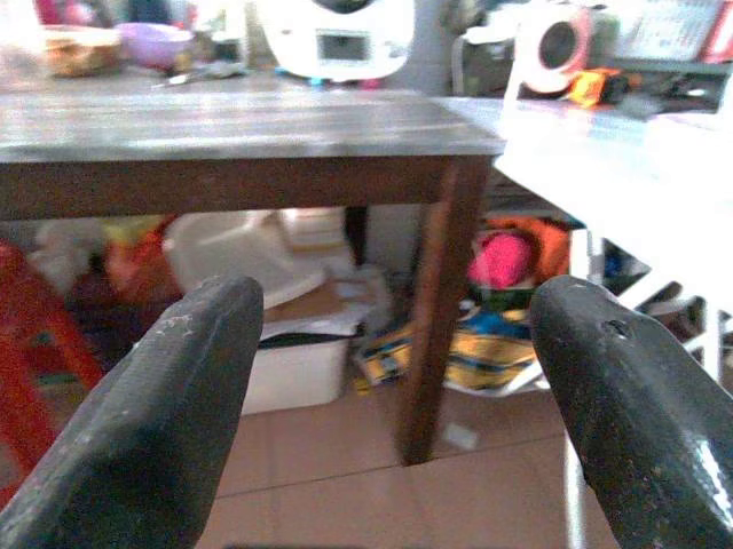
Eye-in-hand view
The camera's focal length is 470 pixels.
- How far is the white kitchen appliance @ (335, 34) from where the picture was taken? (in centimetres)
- Approximately 89.6 cm.
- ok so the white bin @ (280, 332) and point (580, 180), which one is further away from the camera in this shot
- The white bin @ (280, 332).
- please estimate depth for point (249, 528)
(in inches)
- Approximately 34.4 in.
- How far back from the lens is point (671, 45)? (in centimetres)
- Approximately 98.3 cm.
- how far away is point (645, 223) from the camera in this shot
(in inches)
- Approximately 17.3 in.
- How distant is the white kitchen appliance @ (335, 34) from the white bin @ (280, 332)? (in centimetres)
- Approximately 60.2 cm.
